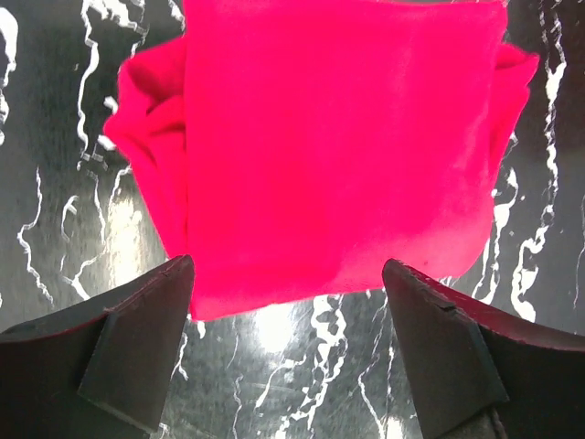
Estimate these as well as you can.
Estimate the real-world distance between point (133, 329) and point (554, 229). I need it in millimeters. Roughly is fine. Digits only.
325
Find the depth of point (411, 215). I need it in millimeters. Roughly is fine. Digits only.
224
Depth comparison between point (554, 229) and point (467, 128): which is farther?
point (554, 229)
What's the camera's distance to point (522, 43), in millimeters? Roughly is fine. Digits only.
263
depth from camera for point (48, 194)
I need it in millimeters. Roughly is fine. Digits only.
212
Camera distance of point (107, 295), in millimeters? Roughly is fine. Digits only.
99
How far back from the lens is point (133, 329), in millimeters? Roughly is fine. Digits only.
95
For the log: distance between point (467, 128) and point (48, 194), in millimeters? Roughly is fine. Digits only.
263
